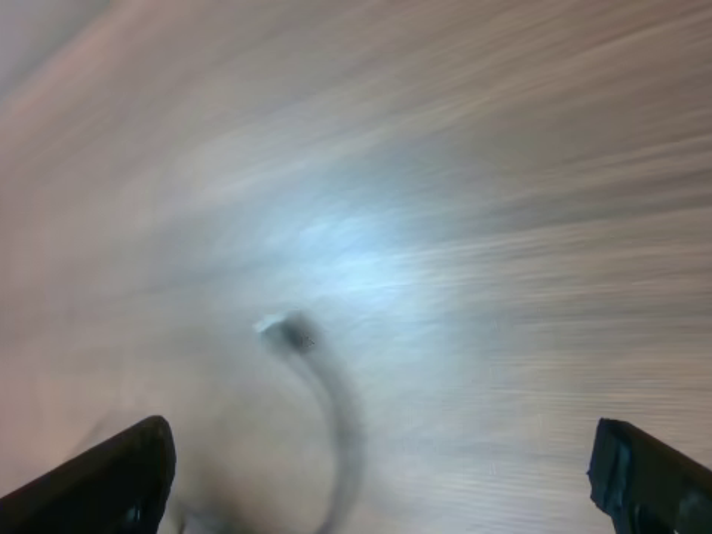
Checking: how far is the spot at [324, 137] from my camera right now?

27 centimeters

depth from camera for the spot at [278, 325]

29 centimeters

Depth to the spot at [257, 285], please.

30 centimeters

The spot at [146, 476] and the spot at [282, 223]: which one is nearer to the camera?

the spot at [146, 476]

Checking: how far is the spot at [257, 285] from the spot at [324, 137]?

10 centimeters

